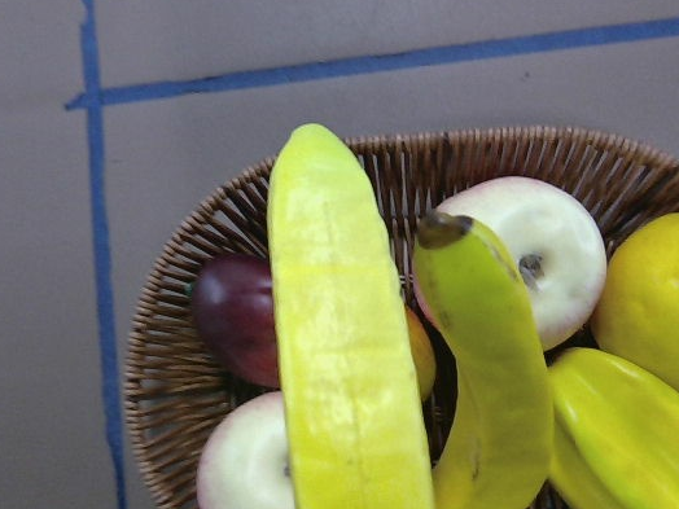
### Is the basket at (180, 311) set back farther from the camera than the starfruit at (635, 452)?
Yes.

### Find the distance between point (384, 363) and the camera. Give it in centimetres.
Close to 11.3 cm.

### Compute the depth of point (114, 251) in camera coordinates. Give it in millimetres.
Roughly 334 mm.

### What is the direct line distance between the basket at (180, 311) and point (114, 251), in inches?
I'd say 2.6 in.

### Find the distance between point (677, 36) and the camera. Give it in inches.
It's roughly 12.9 in from the lens.

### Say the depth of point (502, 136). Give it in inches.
Close to 11.1 in.

